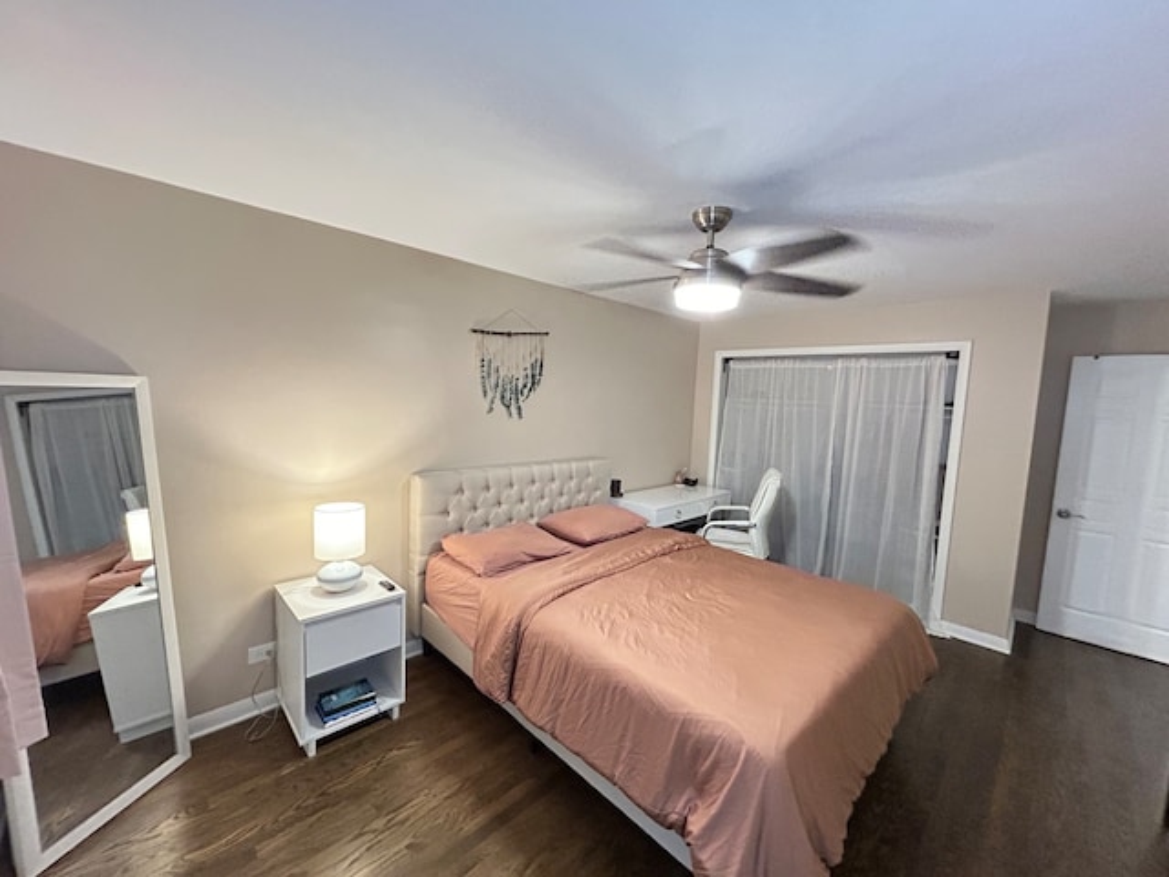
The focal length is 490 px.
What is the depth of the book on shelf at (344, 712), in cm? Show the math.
Edge pixels: (320, 718), (378, 705)
Actual size ≈ 28.3 cm
Size in pixels = √((378 - 320)² + (718 - 705)²) = 59 px
Depth = focal length · actual size / size in pixels = 490 · 28.3 / 59 = 235.0 cm
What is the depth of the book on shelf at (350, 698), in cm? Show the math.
Edge pixels: (316, 711), (374, 690)
Actual size ≈ 30.2 cm
Size in pixels = √((374 - 316)² + (711 - 690)²) = 62 px
Depth = focal length · actual size / size in pixels = 490 · 30.2 / 62 = 238.7 cm
